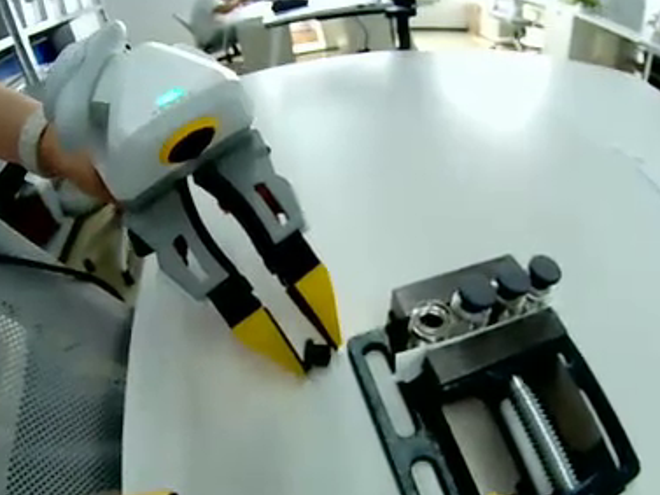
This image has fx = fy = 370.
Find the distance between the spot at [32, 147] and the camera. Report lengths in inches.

about 7.1in

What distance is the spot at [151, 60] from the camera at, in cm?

about 12.3cm

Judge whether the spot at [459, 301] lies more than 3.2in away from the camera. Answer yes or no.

yes

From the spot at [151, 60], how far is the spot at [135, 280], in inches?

about 57.0in

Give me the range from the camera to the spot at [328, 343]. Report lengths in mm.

about 212mm

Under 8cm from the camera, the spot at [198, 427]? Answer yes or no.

no

